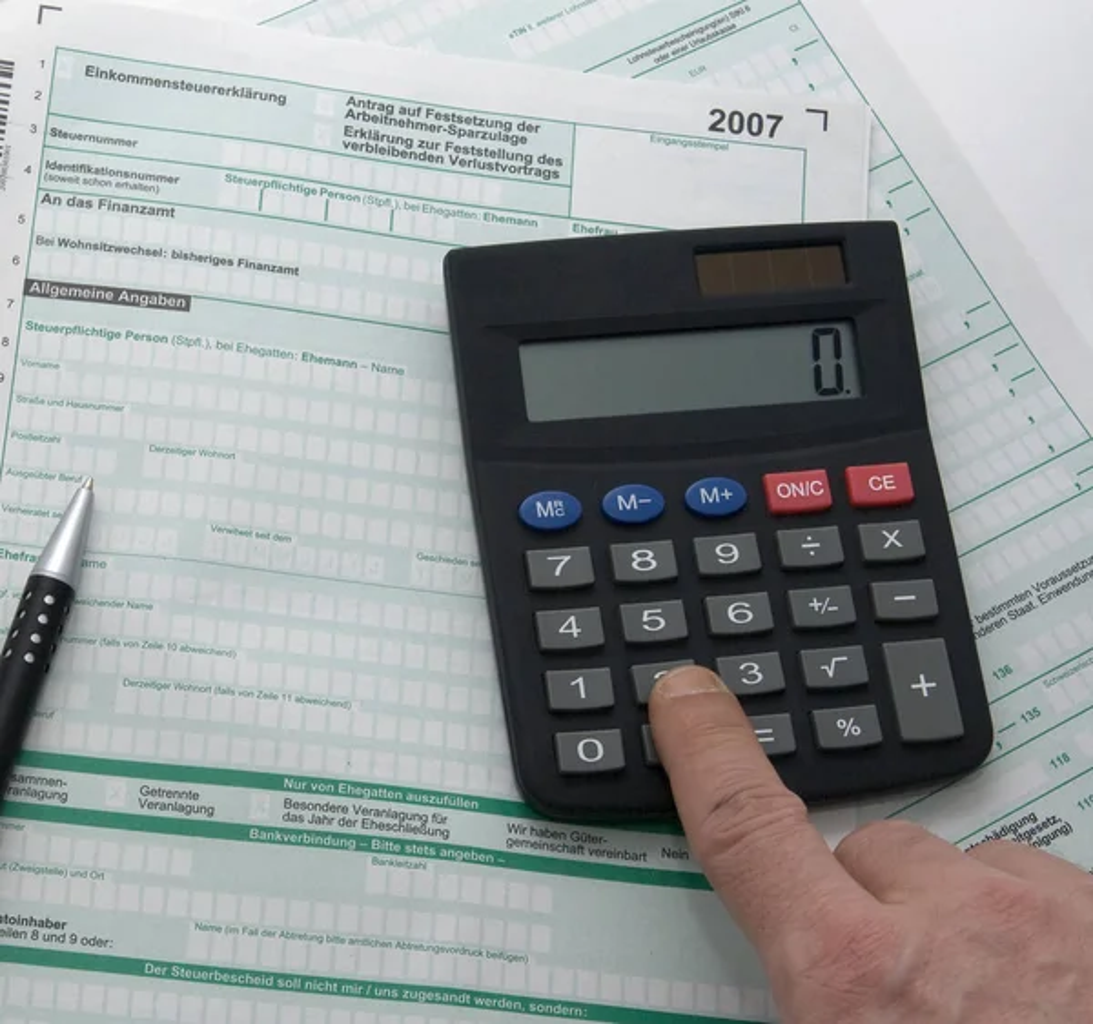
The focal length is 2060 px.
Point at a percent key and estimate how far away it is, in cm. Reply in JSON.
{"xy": [847, 727], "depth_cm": 46.8}
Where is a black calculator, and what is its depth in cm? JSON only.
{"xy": [715, 507], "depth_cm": 47.7}
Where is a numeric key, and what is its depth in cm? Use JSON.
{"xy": [569, 629], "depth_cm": 46.8}
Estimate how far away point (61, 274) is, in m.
0.487
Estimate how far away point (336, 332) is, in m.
0.493
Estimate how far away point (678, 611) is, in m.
0.470
